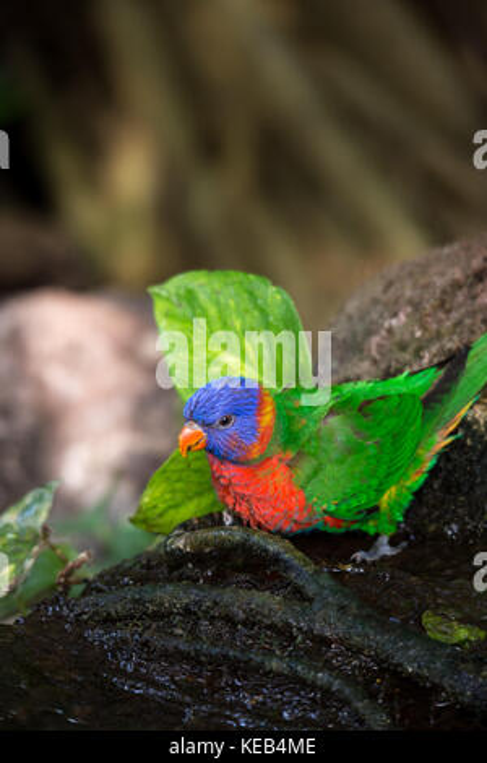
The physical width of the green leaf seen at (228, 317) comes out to 7.2 cm.
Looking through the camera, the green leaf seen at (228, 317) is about 57.3 cm away.
